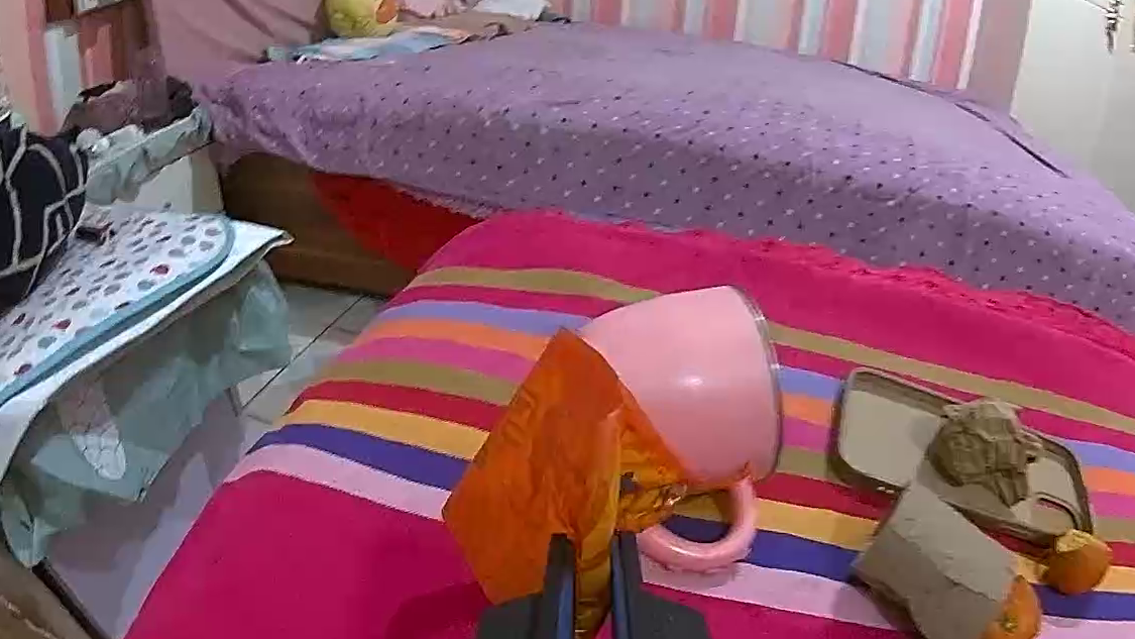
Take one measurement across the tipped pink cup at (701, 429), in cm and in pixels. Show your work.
True span ≈ 10.0 cm
Endpoints: (664, 295), (737, 560)
Span in the image = √((737 − 664)² + (560 − 295)²) = 275 px
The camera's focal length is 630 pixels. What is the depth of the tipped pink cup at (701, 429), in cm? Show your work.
Distance = focal length × true span ÷ span in the image = 630 × 10.0 ÷ 275 = 22.9 cm
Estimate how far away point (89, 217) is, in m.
0.556
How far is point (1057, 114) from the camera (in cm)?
164.4
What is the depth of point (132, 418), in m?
0.453
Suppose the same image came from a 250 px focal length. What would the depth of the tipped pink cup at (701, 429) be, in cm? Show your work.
Distance = focal length × true span ÷ span in the image = 250 × 10.0 ÷ 275 = 9.1 cm
